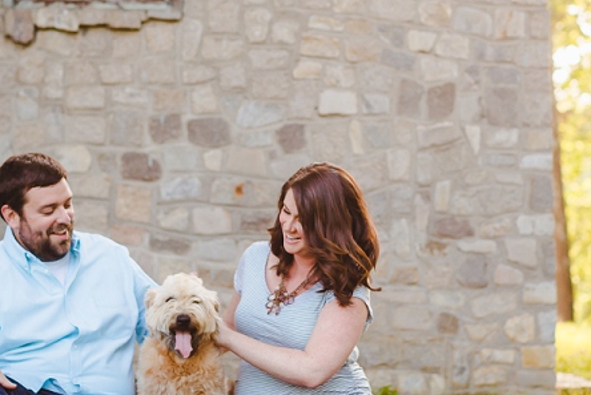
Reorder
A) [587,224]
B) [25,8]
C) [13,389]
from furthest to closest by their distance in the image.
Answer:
[587,224] > [25,8] > [13,389]

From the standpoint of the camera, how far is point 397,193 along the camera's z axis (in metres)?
6.73

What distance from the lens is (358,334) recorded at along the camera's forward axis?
14.1 feet

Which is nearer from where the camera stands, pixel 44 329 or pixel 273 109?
pixel 44 329

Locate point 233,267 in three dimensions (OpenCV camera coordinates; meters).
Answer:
(-0.38, 0.44, 6.73)

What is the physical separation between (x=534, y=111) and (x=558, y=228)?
31.3 feet

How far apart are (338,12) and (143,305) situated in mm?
2927

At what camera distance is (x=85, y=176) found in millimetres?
6738

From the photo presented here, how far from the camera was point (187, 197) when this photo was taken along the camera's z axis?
22.1ft

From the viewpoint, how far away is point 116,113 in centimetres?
675

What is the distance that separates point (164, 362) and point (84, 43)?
9.83 feet

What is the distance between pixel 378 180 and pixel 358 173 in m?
0.13

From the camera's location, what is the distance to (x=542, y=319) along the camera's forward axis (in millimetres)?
6744

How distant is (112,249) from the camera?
14.8ft

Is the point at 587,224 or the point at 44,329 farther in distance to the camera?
the point at 587,224

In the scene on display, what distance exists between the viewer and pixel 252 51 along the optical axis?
6747mm

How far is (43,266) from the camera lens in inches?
171

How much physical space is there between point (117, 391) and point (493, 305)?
307 cm

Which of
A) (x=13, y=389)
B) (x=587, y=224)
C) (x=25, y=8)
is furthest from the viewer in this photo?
(x=587, y=224)

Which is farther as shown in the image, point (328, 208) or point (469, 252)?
point (469, 252)

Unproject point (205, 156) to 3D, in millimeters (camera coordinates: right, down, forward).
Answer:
(-559, -260, 6738)

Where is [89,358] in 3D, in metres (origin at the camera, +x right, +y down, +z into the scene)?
(-0.81, 0.64, 4.34)

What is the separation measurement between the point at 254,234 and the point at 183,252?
0.46 m
